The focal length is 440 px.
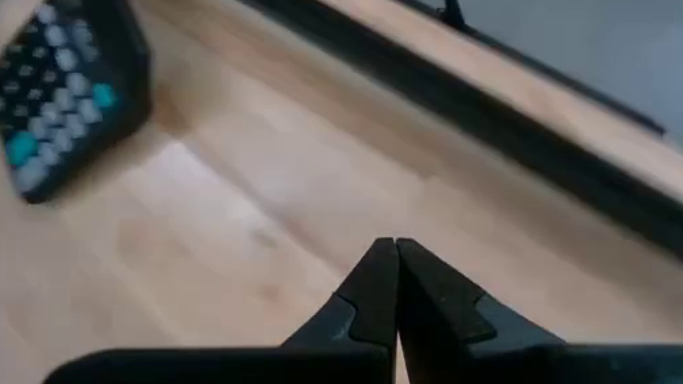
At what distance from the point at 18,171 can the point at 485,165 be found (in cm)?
28.9

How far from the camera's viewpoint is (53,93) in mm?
278

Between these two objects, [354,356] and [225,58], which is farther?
[225,58]

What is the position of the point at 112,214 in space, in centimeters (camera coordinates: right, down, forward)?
(-14.3, 1.4, 27.8)

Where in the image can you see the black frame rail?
(468, 115)

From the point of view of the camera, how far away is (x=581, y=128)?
191mm

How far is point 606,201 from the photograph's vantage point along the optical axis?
191 millimetres

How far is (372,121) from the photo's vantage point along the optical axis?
236 millimetres

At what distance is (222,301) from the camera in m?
0.245

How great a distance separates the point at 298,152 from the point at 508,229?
4.67 inches

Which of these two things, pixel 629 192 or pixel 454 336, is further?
pixel 629 192

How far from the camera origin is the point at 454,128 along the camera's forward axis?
22.2cm

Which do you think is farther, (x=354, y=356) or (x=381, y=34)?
(x=381, y=34)

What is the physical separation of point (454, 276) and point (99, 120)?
0.251m

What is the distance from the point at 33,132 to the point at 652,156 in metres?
0.347

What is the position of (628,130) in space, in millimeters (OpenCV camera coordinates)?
(128, -28, 189)

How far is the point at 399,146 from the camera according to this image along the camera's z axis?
22.9 centimetres

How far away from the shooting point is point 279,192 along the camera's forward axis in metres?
0.246
